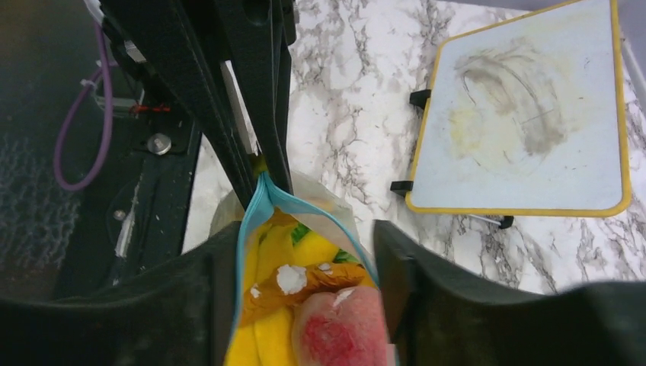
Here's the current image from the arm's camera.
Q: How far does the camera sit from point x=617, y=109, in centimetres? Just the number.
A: 31.9
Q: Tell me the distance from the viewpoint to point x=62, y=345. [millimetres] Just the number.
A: 49
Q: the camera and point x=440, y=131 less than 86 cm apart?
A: yes
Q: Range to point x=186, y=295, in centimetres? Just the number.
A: 8.4
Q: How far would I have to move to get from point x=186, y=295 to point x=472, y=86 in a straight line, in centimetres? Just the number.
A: 45.3
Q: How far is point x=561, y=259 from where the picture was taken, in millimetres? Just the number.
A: 437
